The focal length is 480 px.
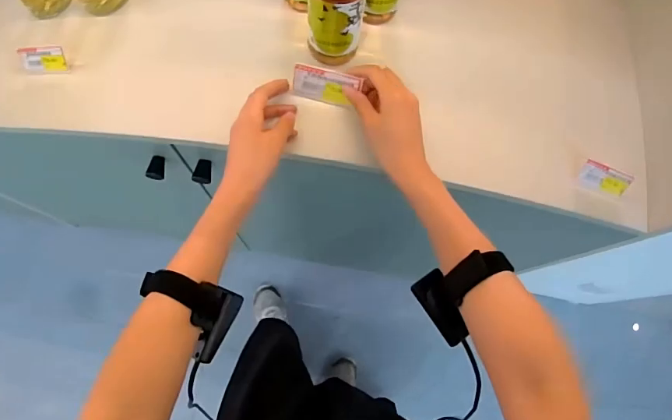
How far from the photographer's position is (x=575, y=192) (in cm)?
52.2

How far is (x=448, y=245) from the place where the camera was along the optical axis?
411mm

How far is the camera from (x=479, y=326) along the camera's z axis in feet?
1.24

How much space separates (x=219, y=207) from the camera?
0.40 m

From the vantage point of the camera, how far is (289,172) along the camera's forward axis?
1.04 meters
